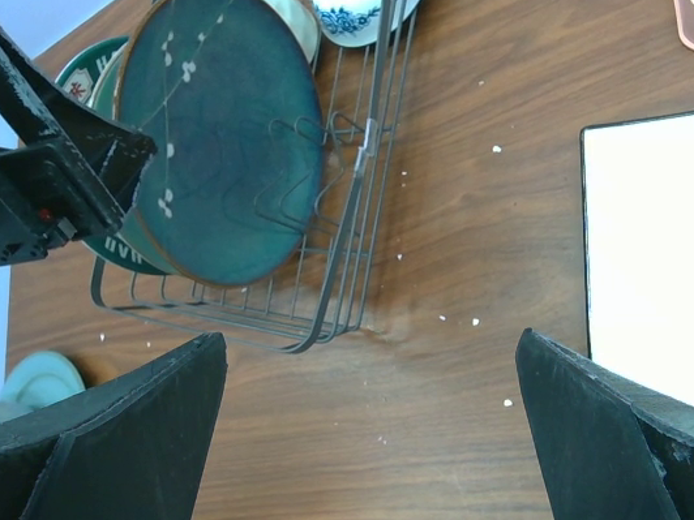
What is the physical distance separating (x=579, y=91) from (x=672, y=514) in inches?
14.71

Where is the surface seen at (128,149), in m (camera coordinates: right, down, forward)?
(-0.119, -0.060, 0.289)

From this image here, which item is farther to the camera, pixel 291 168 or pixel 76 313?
pixel 76 313

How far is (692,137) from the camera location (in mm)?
301

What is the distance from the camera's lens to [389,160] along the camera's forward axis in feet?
1.502

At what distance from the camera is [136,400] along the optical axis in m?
0.096

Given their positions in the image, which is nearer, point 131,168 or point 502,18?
point 131,168

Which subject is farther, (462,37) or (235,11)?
(462,37)

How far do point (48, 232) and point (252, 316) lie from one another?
0.914 ft

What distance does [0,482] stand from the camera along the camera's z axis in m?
0.062

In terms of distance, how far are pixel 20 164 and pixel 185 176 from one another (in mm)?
140

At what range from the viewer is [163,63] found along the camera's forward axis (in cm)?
34.7

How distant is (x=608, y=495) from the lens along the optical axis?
3.47 inches

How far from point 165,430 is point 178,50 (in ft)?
1.022

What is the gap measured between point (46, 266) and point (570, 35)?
70.3 centimetres

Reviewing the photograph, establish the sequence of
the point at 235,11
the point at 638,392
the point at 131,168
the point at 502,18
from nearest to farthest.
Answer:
the point at 638,392 → the point at 131,168 → the point at 235,11 → the point at 502,18

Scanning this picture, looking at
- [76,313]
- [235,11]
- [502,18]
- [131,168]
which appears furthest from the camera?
[76,313]

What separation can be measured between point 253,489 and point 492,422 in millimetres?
238

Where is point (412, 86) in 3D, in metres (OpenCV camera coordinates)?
(0.059, -0.154, 0.461)

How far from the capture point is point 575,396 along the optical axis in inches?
4.08

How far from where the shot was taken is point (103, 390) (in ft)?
0.334

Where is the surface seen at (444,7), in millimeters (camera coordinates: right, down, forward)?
(87, -224, 459)

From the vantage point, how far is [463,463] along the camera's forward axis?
14.63 inches
